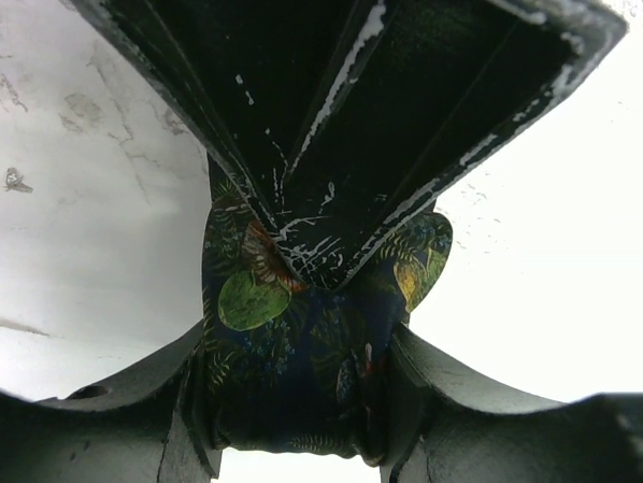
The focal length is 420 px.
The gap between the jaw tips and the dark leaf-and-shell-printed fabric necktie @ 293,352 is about 44 mm.
